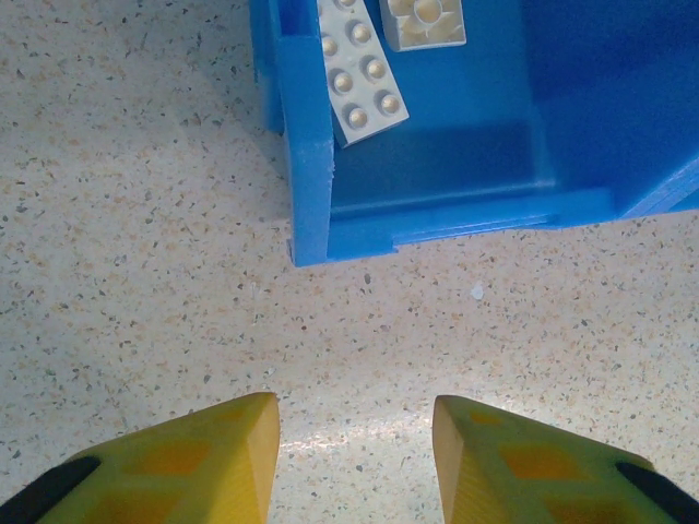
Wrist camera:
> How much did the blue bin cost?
Can't tell from the photo.
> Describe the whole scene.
A blue plastic bin holding two white toy bricks sits on a pale speckled surface. One brick shows its studs and the other shows its hollow underside. Two yellowish gripper fingers reach in from the bottom edge of the photo.
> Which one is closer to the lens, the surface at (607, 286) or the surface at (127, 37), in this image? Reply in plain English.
In this photo, of the surface at (607, 286) and the surface at (127, 37), the one closer to the camera is the surface at (127, 37).
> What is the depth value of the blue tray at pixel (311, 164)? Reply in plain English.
The blue tray at pixel (311, 164) has a depth from the camera of 10.7cm.
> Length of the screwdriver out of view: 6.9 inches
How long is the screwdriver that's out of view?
The screwdriver is 6.9 inches long.
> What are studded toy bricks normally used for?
They are normally snapped together to build models and structures.
